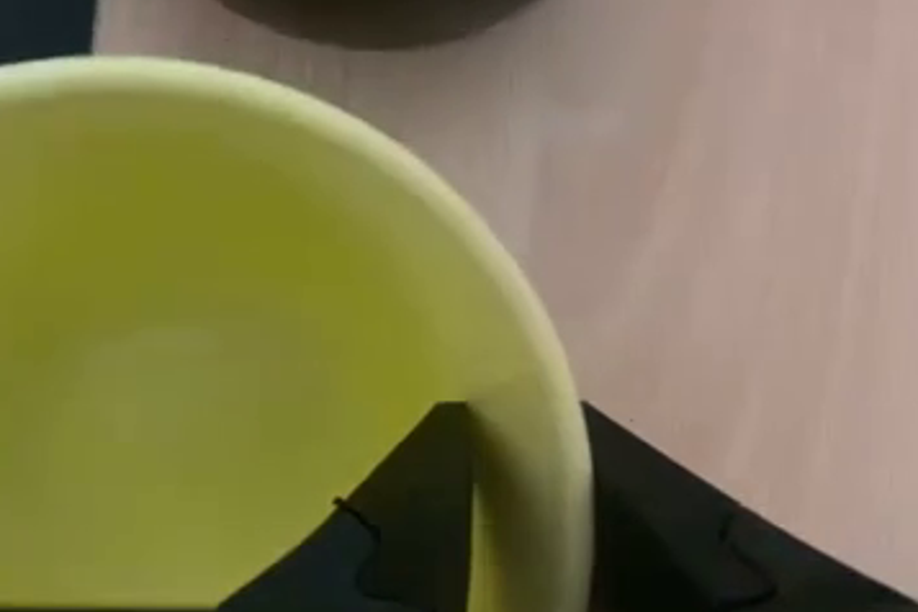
Is the yellow mug within a radius of 2 inches around the gripper fingertips? Reply YES or NO.
NO
